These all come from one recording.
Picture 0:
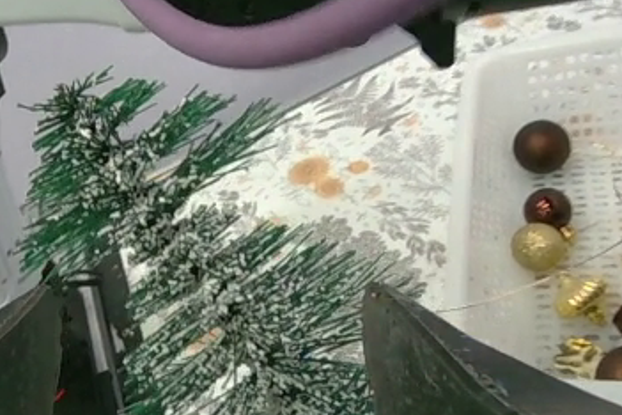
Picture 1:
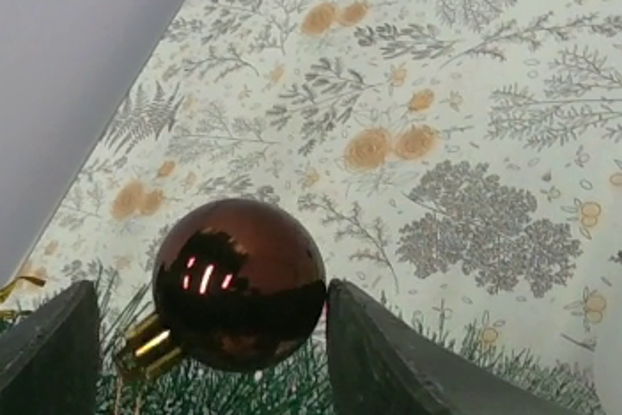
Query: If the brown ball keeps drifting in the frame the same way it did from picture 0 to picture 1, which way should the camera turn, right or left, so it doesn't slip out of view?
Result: left
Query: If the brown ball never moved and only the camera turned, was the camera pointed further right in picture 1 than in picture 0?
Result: yes
